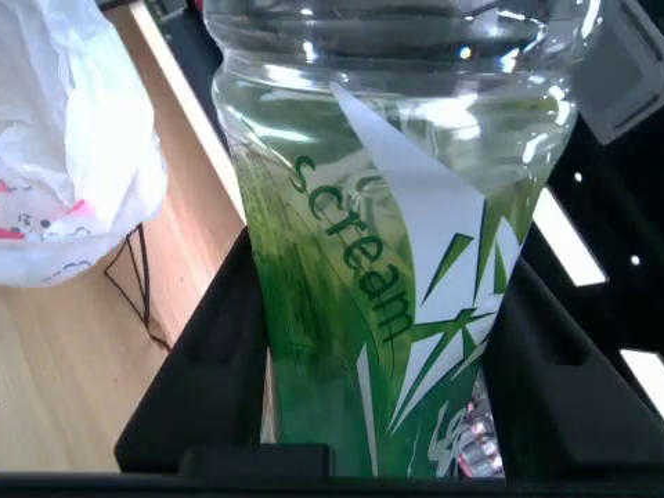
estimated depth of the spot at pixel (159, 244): 58 cm
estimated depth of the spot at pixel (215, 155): 51 cm
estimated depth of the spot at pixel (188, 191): 59 cm
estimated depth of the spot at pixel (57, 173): 37 cm
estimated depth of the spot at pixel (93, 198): 35 cm
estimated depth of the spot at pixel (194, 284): 57 cm
